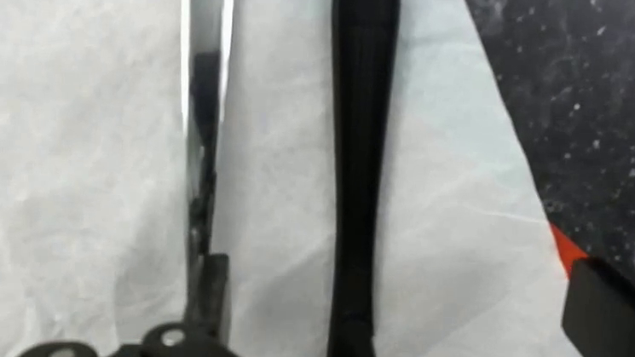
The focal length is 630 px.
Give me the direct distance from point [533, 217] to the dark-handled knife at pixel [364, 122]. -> 5.9 centimetres
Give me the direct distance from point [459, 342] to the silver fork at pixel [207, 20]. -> 11.7 centimetres
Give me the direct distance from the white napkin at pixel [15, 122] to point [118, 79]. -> 2.7 centimetres
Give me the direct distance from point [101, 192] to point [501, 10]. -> 11.6 centimetres
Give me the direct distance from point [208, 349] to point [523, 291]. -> 11.2 centimetres
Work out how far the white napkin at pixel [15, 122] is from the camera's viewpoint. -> 15.3 centimetres
